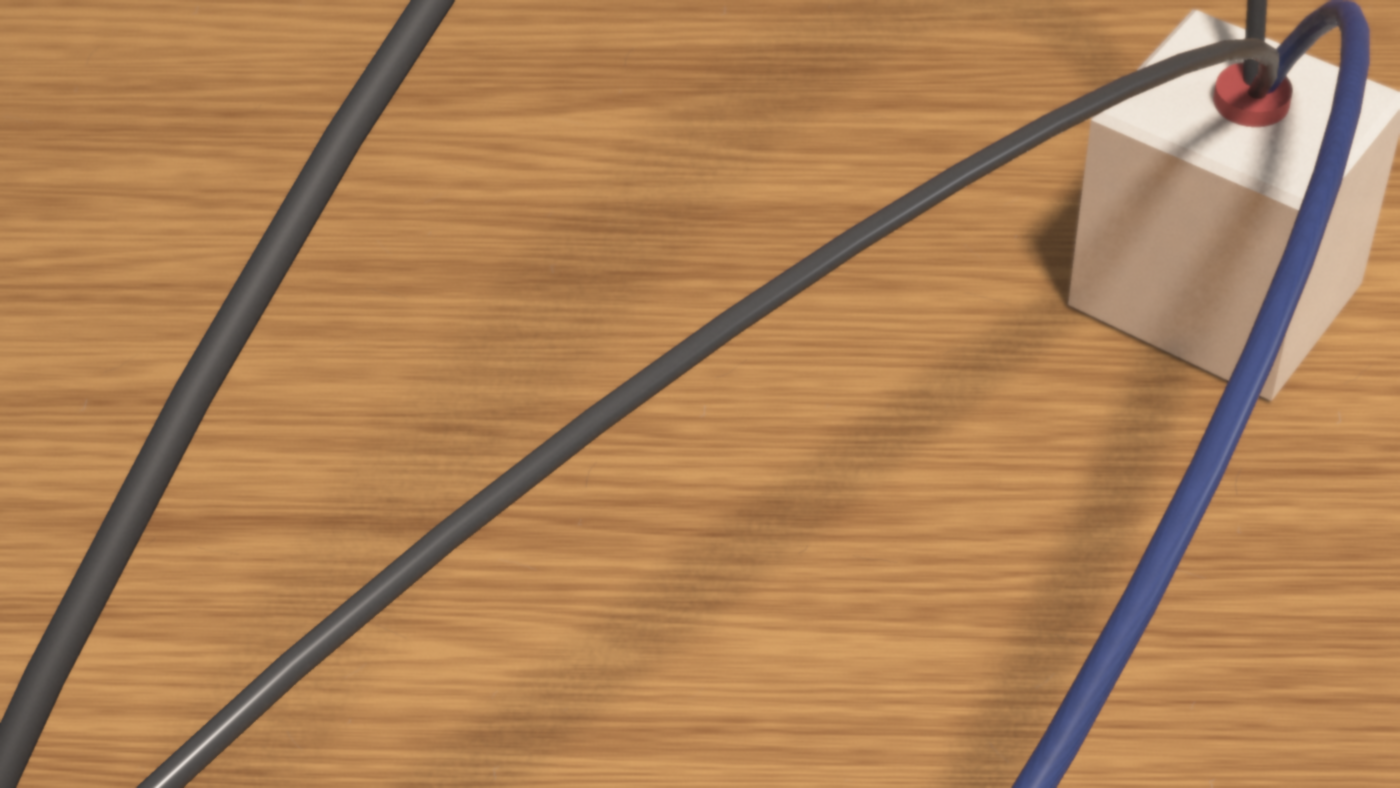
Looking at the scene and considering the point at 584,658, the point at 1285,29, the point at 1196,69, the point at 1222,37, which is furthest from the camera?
the point at 1285,29

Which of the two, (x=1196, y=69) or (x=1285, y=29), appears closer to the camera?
(x=1196, y=69)

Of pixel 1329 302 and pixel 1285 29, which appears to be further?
pixel 1285 29

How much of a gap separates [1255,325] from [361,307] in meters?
0.29

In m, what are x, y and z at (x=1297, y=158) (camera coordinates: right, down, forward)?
(0.143, -0.056, 0.569)

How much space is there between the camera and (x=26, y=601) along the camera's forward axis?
57.8cm

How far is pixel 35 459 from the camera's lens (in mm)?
609

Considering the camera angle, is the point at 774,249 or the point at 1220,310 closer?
the point at 1220,310

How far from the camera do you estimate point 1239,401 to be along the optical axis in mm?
412

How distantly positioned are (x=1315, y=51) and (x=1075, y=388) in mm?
156

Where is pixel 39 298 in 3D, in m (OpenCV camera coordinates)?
(-0.180, -0.026, 0.648)

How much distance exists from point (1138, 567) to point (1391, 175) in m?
0.31

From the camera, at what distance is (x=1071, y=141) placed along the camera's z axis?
0.68 metres

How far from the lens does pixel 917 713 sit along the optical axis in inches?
21.61

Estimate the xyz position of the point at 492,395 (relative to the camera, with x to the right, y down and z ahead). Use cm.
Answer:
(-5.4, 0.0, 61.9)

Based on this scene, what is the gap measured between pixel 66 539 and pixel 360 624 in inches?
10.51

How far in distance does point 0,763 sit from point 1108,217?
0.38 metres

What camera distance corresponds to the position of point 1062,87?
0.69 metres

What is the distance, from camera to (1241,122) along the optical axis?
576 mm

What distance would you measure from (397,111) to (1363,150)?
10.93 inches

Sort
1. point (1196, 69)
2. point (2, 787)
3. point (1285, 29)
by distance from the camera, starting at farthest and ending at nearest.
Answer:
point (1285, 29) > point (1196, 69) > point (2, 787)

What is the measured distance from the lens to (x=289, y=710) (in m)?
0.56

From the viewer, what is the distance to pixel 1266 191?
563mm
